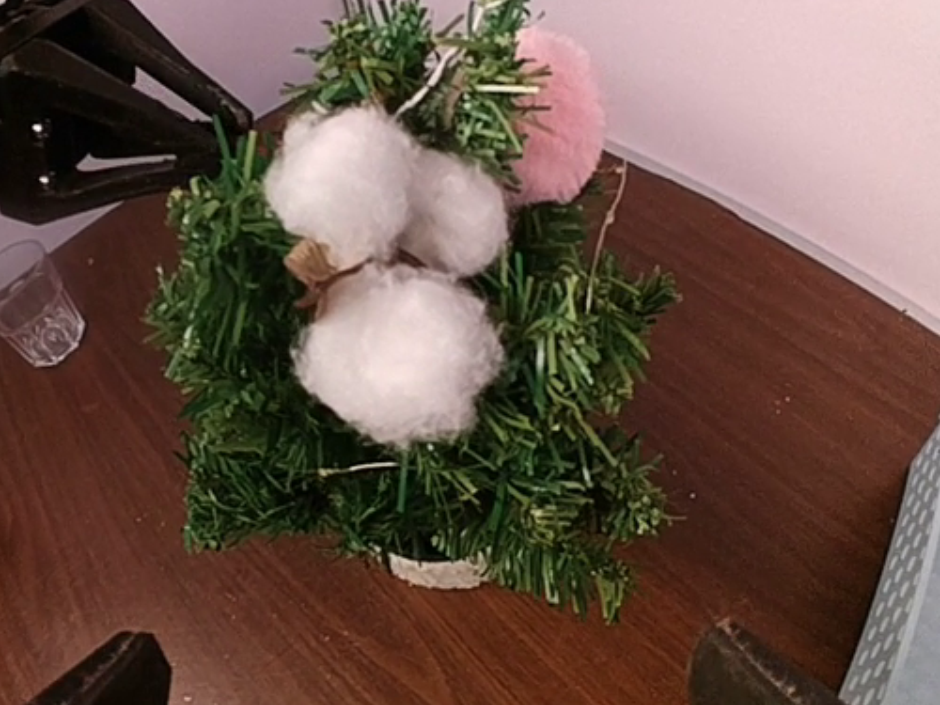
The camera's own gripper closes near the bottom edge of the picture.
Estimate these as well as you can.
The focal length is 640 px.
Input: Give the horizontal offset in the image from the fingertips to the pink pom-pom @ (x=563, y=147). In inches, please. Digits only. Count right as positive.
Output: 1.7
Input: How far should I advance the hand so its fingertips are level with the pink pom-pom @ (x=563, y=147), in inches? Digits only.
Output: 5.2
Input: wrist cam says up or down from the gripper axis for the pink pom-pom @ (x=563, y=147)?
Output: up
